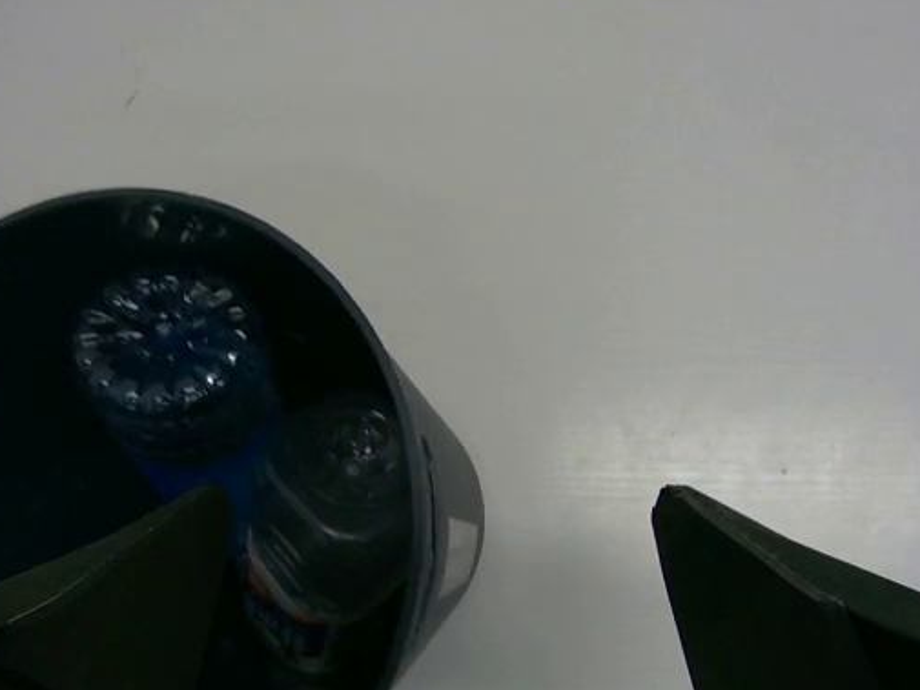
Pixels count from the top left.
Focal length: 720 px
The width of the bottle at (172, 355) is 58 millimeters.
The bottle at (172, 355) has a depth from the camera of 233 millimeters.
